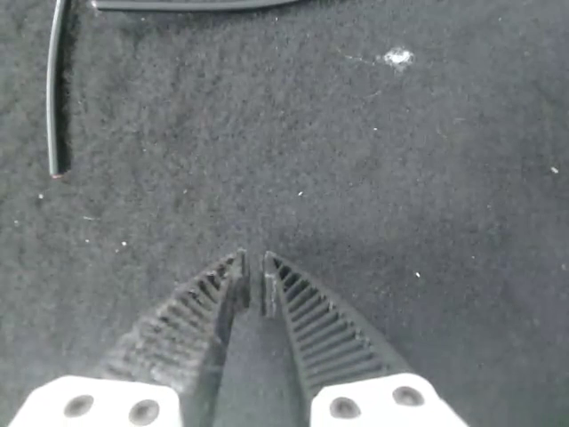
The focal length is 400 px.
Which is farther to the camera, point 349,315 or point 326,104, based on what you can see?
point 326,104

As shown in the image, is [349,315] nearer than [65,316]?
Yes

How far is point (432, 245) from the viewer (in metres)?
0.133

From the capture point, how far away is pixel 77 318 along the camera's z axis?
13.2cm

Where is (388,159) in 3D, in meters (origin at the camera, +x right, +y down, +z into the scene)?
(0.036, -0.016, 0.135)

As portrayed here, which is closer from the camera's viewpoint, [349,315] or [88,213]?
[349,315]

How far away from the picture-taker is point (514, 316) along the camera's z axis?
13.2cm

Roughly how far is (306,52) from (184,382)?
107 mm

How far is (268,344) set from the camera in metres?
0.130

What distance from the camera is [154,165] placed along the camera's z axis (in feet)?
0.443

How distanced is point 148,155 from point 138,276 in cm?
4.0

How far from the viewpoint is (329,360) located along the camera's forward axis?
0.086 meters

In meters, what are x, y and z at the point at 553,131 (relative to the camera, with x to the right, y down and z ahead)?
(0.092, -0.025, 0.135)

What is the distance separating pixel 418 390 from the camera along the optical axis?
7.6 centimetres

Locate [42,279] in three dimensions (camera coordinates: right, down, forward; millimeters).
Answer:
(-78, 24, 133)

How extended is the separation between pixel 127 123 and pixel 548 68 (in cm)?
14.3

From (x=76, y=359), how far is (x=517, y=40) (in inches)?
7.20

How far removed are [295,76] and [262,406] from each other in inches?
4.27

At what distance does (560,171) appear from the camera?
13.5cm

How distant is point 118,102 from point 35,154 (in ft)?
0.106

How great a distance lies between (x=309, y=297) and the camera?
0.108 metres
